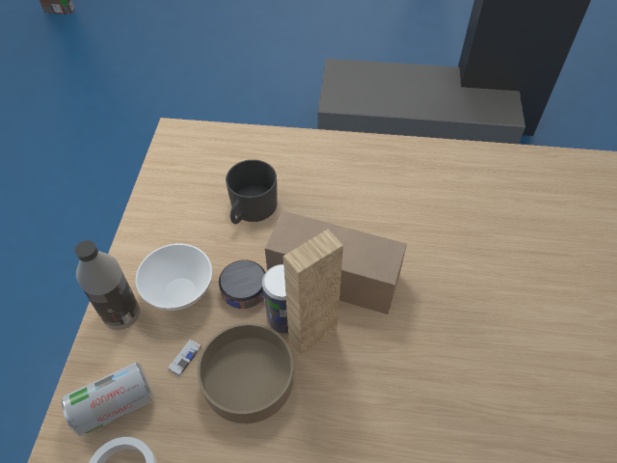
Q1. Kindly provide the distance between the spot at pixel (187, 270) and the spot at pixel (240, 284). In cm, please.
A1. 11.1

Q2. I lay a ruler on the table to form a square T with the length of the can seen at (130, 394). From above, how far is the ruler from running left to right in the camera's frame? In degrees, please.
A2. 62

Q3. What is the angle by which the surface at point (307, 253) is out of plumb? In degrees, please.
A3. 90

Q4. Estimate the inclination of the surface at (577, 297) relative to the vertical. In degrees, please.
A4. 90

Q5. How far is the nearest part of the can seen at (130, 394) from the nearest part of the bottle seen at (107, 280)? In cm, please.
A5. 9.0

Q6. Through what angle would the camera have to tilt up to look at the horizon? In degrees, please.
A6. 53

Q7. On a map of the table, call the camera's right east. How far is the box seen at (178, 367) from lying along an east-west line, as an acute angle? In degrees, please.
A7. 60

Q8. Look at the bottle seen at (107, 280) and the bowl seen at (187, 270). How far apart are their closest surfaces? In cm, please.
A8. 0.9

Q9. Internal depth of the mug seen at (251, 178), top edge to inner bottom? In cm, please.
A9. 7.1

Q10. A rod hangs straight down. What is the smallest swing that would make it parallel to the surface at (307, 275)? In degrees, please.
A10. 0

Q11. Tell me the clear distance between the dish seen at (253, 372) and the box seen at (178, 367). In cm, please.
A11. 2.3

